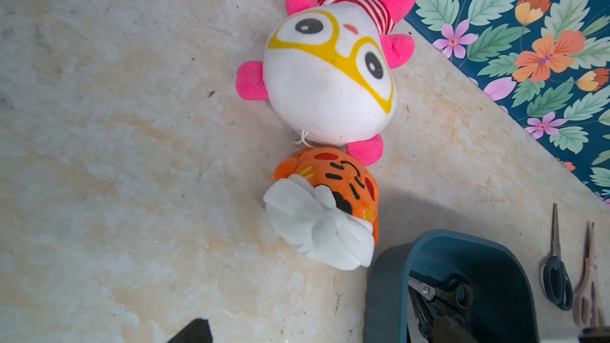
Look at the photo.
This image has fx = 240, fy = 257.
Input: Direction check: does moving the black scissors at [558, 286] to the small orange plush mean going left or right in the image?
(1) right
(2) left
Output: (2) left
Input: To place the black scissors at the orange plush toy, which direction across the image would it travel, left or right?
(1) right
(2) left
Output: (2) left
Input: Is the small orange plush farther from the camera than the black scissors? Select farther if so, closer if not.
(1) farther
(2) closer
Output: (2) closer
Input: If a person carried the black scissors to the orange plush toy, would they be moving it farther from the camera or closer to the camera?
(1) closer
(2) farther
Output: (1) closer
